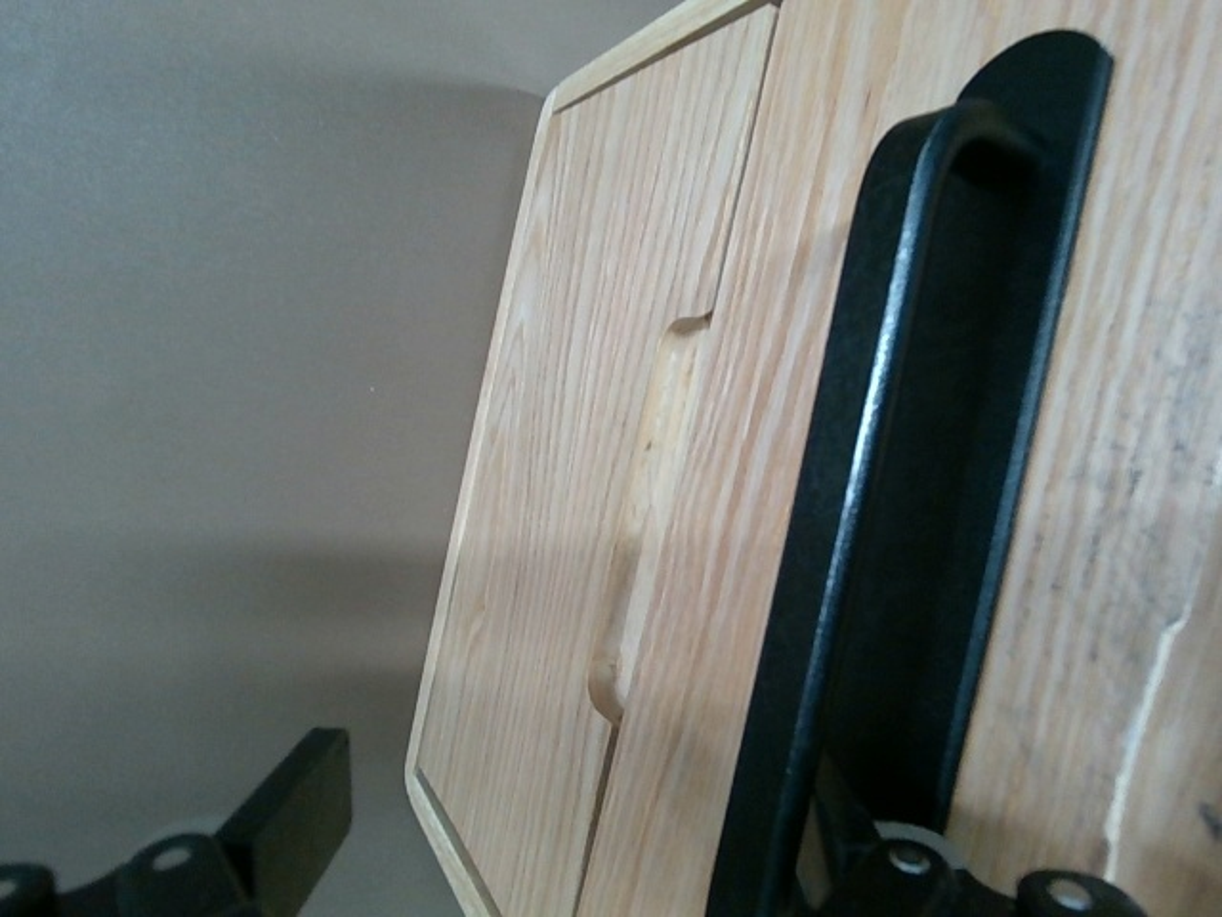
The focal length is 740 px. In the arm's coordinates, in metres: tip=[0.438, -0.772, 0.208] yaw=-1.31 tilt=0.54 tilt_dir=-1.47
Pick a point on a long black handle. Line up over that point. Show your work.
Long black handle: at (900, 535)
Where the gripper would land: (359, 498)
Gap right in the picture ≈ 0.042 m
Gap up in the picture ≈ 0.046 m, ignoring height (the point only appears below the landing spot because of the viewpoint)
Picture right, in the arm's axes = (cos(yaw), sin(yaw)) = (cos(-1.31), sin(-1.31)) = (0.258, -0.966)
Picture up, in the arm's axes = (-sin(yaw), cos(yaw)) = (0.966, 0.258)
Move = gap right · picture right + gap up · picture up = 0.042 · (0.258, -0.966) + 0.046 · (0.966, 0.258) = (0.055, -0.029) m
Goal = tip + move = (0.438, -0.772) + (0.055, -0.029) = (0.493, -0.801) m
Distance to move = √(0.055² + (-0.029)²) = 0.062 m
Lined up already (within 0.02 m)? 0.062 ≥ 0.02, so no
